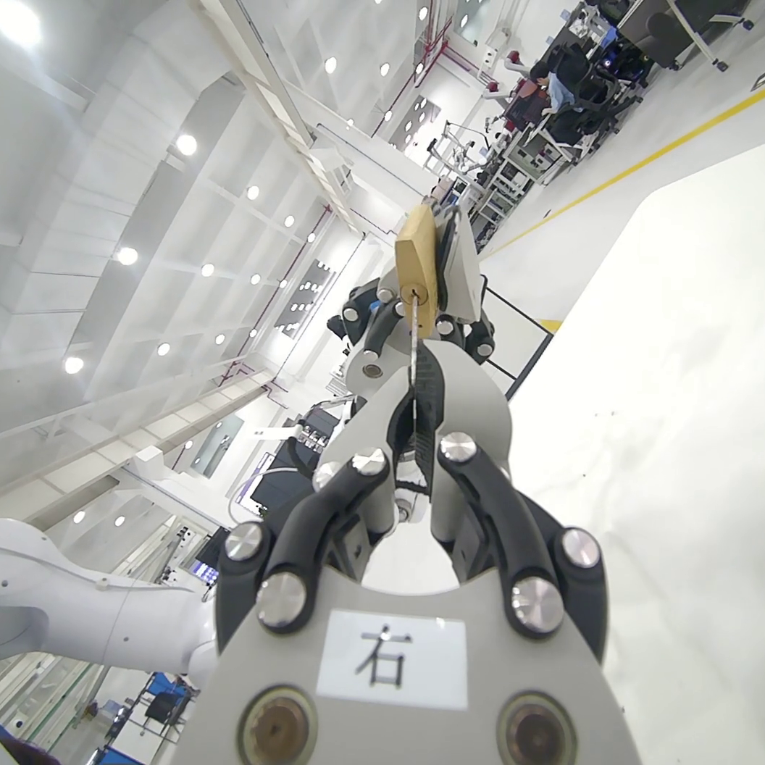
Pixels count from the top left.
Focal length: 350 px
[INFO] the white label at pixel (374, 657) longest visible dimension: 2.3 centimetres
